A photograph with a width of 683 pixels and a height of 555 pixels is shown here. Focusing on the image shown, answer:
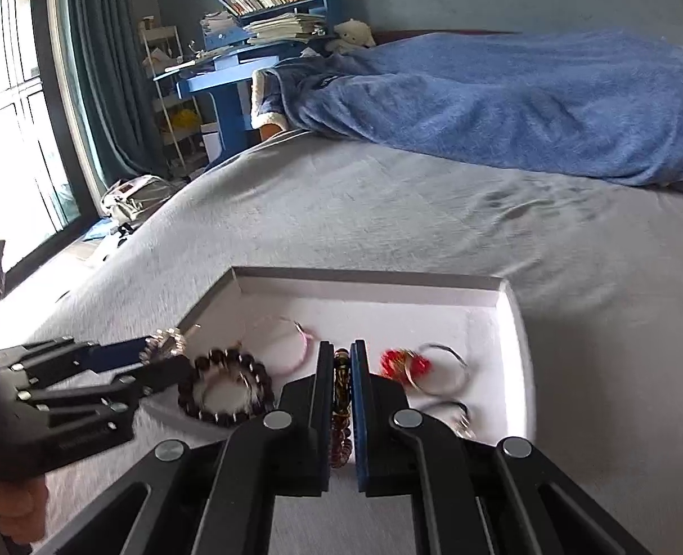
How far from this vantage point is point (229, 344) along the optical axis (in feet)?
1.065

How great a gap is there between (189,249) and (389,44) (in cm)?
102.0

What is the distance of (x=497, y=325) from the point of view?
0.296 metres

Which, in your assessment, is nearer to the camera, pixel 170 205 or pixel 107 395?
pixel 107 395

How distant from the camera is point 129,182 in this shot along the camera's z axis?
1.552 m

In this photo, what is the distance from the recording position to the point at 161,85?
1.680 m

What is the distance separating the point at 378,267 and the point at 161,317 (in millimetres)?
266

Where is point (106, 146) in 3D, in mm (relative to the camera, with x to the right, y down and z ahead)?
(-1296, -716, 1485)

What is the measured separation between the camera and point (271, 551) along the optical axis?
0.163m

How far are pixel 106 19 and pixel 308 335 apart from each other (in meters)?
2.151

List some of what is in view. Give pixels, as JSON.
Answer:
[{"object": "chunky dark-bead bracelet", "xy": [225, 387]}]

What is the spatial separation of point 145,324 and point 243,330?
13.2 centimetres

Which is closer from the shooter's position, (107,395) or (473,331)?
(107,395)

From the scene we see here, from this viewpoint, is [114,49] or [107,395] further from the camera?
[114,49]

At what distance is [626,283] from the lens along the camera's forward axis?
0.316 meters

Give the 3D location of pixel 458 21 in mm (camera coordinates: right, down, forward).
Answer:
(527, -1135, 1166)

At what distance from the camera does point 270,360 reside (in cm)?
30.4

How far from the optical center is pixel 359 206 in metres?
0.548
